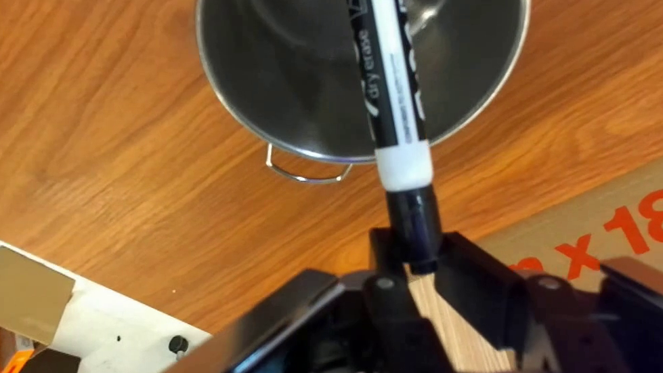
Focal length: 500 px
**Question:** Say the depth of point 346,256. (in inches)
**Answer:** Approximately 13.5 in

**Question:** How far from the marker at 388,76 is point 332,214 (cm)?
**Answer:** Approximately 17.6 cm

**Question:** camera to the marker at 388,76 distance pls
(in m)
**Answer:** Approximately 0.144 m

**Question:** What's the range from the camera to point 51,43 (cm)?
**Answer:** Approximately 23.2 cm

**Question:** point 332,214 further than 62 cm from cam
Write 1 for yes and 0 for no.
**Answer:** 0

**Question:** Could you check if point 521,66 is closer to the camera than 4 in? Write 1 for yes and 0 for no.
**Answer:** 0

